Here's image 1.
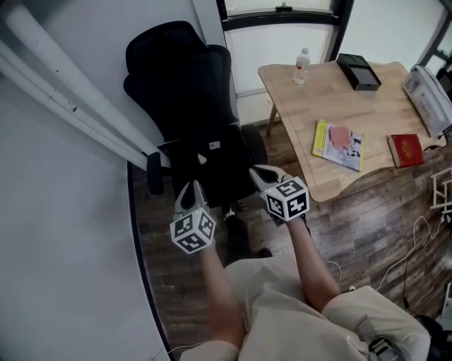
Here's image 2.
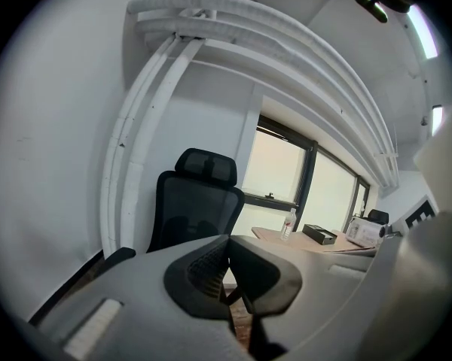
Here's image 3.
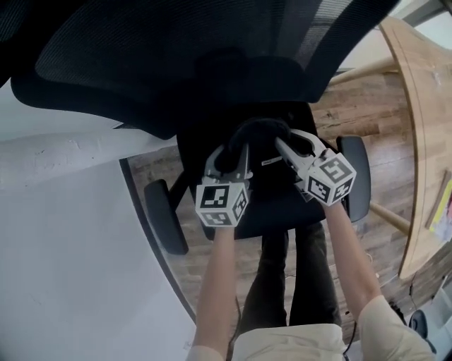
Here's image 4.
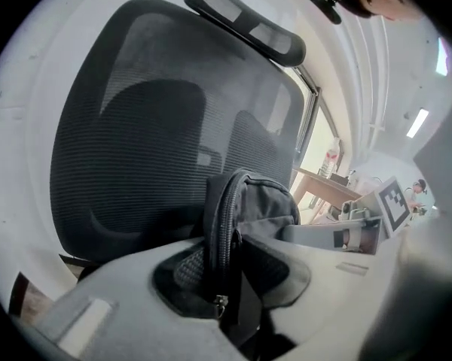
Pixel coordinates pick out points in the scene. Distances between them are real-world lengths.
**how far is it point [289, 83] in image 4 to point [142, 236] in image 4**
1.7 ft

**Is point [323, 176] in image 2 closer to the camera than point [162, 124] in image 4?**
no

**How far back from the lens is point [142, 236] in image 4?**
0.4 ft

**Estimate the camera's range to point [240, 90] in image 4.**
0.6 ft

